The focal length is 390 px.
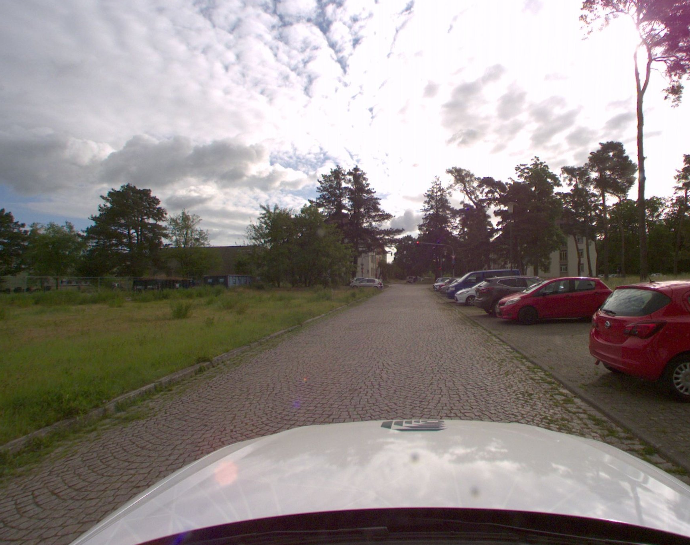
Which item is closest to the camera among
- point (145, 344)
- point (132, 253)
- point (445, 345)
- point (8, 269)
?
point (445, 345)

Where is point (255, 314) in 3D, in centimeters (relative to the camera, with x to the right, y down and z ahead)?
(-376, 185, 1798)

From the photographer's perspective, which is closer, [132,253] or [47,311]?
[47,311]

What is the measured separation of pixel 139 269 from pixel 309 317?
63476 millimetres

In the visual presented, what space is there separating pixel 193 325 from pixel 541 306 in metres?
11.5

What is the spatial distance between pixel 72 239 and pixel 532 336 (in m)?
89.4

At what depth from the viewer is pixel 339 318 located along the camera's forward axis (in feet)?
51.2

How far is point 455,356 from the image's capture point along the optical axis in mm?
7174

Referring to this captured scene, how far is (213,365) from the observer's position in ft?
26.2

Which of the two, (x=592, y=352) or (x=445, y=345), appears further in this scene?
(x=445, y=345)

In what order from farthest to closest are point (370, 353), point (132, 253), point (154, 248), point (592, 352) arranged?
point (154, 248), point (132, 253), point (370, 353), point (592, 352)

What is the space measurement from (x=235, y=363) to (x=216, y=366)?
35 cm

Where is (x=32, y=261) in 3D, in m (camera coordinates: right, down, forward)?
(-56.03, -2.04, 81.61)

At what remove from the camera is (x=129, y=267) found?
71441 millimetres

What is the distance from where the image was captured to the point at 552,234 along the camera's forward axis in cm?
5194

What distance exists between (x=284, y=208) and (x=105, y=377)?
137 ft

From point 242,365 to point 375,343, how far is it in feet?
9.61

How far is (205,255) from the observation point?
80.2 meters

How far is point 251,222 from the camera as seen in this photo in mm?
48828

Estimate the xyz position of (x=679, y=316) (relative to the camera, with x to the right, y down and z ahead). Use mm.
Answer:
(4190, 547, 4219)

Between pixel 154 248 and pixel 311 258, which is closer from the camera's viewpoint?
pixel 311 258

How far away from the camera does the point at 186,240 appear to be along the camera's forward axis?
73083 millimetres

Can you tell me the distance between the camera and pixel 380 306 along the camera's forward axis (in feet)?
68.8
